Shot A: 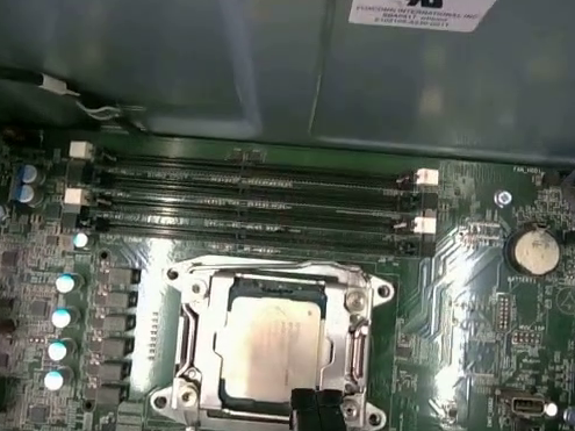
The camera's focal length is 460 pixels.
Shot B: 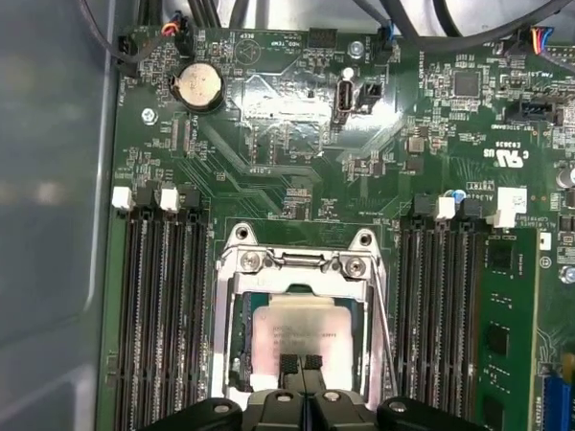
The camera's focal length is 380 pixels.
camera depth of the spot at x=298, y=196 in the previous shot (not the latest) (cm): 20.8
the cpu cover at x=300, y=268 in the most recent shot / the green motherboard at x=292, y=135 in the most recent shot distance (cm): 6.1
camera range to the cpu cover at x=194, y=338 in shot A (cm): 19.7
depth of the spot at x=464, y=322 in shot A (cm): 20.3
